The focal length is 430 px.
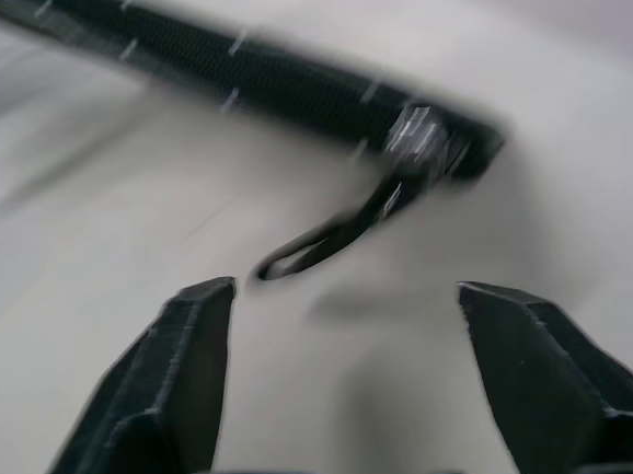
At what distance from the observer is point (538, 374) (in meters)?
0.070

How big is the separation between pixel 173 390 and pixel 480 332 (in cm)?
6.4

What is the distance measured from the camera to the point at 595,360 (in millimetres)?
64

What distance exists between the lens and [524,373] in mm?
74

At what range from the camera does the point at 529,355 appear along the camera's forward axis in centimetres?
7.2

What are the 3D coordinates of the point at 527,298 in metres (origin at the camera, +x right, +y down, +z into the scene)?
(0.039, 0.011, 0.080)

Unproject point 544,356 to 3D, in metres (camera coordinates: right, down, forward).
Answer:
(0.036, 0.019, 0.068)

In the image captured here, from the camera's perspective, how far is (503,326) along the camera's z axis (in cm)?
8.3

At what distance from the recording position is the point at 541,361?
0.227 feet

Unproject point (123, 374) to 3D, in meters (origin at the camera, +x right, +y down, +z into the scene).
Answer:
(-0.028, 0.020, 0.062)

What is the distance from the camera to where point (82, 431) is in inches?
2.25

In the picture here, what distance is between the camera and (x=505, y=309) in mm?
83

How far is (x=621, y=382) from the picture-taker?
0.061 meters
